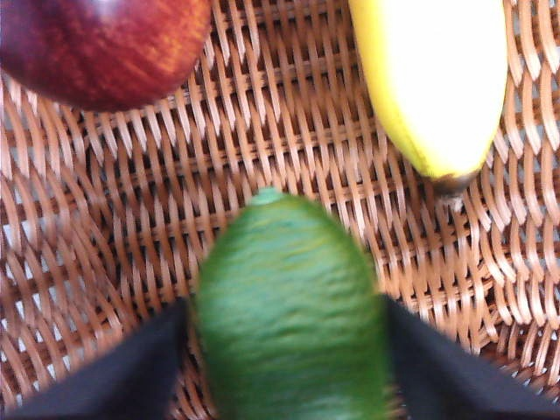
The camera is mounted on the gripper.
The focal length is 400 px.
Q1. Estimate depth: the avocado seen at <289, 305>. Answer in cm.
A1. roughly 9.4 cm

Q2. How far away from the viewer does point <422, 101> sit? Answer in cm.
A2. roughly 10.5 cm

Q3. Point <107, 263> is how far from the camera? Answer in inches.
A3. roughly 5.5 in

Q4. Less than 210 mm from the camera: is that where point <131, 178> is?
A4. yes

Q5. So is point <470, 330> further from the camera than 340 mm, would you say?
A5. no

